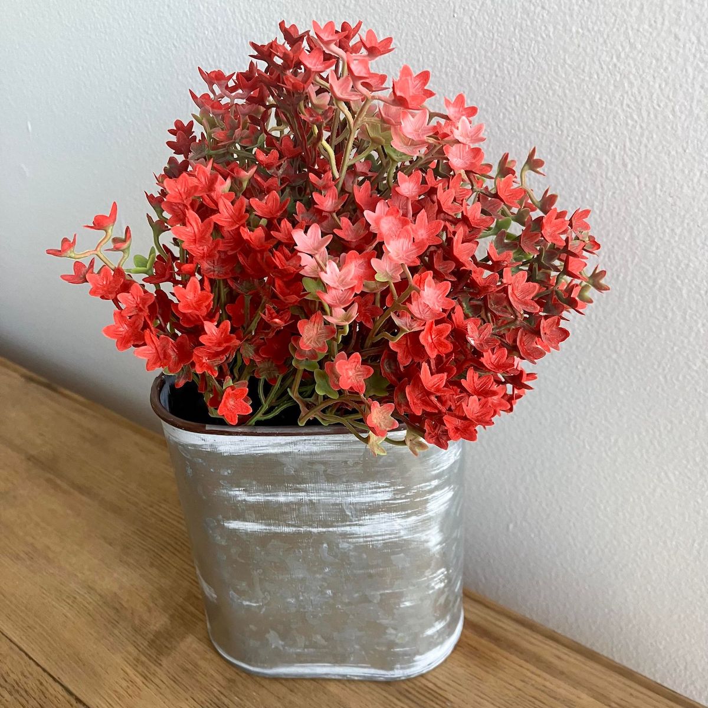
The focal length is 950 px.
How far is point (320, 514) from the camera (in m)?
0.467
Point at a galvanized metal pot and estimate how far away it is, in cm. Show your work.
Pixel: (321, 548)
Edge pixels: (151, 401), (459, 631)
Apparent span = √((459 - 151)² + (631 - 401)²) = 384 px
Physical span ≈ 19.4 cm
Distance from the camera = focal length · physical span / apparent span = 950 · 19.4 / 384 = 48.0 cm
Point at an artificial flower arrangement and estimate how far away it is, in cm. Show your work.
Pixel: (344, 251)
Edge pixels: (64, 238), (587, 302)
Apparent span = √((587 - 64)² + (302 - 238)²) = 527 px
Physical span ≈ 22.3 cm
Distance from the camera = focal length · physical span / apparent span = 950 · 22.3 / 527 = 40.2 cm
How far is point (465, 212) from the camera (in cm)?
40.1
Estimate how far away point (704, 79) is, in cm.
46.2
